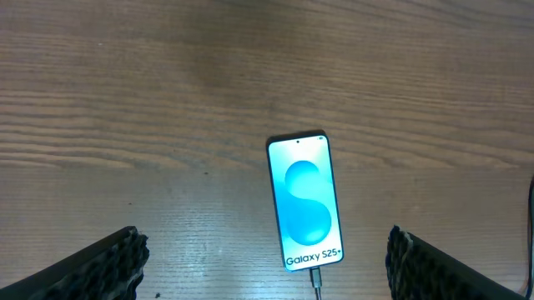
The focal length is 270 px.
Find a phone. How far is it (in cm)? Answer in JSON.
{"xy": [303, 184], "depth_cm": 31.9}
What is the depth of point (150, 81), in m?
0.30
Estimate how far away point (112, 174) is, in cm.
29.7
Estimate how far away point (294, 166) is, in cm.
31.8
